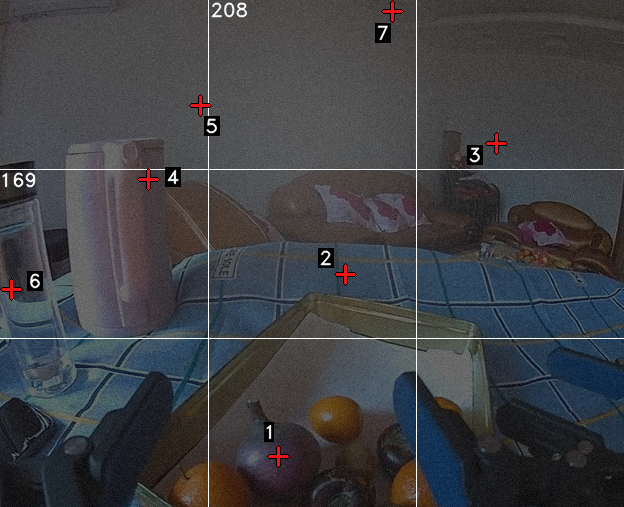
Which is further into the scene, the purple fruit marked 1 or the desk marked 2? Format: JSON {"result": "desk"}
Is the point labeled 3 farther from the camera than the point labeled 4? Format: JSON {"result": true}
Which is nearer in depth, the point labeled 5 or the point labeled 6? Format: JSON {"result": "point labeled 6"}
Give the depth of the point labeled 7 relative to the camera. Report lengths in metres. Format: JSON {"result_m": 3.07}
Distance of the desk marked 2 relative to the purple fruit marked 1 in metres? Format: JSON {"result_m": 0.32}
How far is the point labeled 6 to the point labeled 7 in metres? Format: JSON {"result_m": 4.21}
